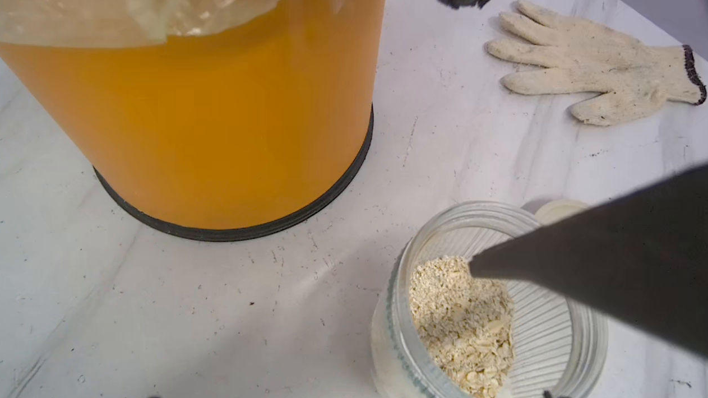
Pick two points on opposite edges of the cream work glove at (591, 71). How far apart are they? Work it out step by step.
Real size ≈ 22.6 cm
Edges: (487, 43), (702, 102)
Size in pixels = √((702 − 487)² + (102 − 43)²) = 223 px
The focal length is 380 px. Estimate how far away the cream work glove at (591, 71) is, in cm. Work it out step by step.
Distance = focal length × real size / size in pixels = 380 × 22.6 / 223 = 38.5 cm
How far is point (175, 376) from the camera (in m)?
0.234
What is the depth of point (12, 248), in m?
0.258
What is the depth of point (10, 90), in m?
0.315
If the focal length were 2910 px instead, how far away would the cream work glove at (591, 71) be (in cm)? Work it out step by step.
Distance = focal length × real size / size in pixels = 2910 × 22.6 / 223 = 294.9 cm
